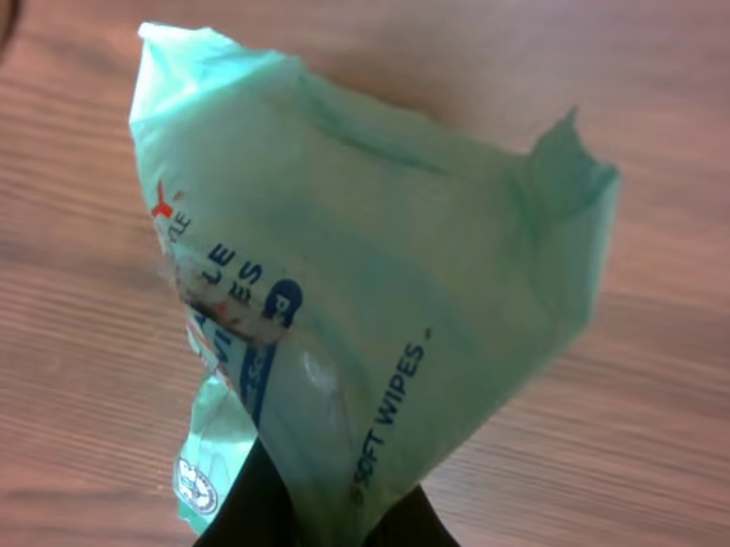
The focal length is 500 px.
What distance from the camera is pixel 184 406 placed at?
166 millimetres

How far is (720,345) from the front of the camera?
14.2 centimetres

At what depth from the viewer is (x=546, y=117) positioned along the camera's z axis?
0.129 meters

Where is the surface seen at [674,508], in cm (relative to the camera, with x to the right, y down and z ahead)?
(9.8, 7.4, 15.9)

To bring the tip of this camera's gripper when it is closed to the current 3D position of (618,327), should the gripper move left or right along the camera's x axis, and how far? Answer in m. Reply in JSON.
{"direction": "right", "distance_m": 0.076}

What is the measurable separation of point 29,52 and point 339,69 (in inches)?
3.56

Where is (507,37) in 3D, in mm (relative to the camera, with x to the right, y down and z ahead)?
(35, -59, 124)

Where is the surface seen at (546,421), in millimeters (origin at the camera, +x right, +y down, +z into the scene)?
(56, 46, 154)

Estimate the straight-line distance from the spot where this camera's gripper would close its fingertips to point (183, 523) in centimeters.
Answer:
12.4

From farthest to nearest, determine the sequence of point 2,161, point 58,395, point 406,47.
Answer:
point 58,395 → point 2,161 → point 406,47

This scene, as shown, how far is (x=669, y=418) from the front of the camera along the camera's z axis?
0.150m

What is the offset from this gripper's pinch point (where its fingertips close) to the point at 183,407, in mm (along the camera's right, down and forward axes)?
(-58, 12, 72)

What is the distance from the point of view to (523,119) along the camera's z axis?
129mm

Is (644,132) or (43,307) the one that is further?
(43,307)

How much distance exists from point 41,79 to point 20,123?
1.6 cm

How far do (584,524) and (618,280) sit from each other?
3.33 inches

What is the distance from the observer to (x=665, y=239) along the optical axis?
0.135m

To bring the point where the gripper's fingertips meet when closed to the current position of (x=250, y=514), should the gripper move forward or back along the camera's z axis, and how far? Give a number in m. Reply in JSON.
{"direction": "back", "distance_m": 0.035}

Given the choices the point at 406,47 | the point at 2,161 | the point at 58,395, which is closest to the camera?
the point at 406,47

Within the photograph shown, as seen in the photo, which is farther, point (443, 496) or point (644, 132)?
point (443, 496)

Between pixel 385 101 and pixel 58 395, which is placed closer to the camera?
pixel 385 101

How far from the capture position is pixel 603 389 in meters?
0.150

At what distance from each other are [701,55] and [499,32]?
48mm

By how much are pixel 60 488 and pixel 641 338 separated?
0.689 ft

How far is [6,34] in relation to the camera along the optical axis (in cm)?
13.6

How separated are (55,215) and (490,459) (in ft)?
0.521

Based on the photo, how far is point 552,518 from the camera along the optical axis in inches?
6.49
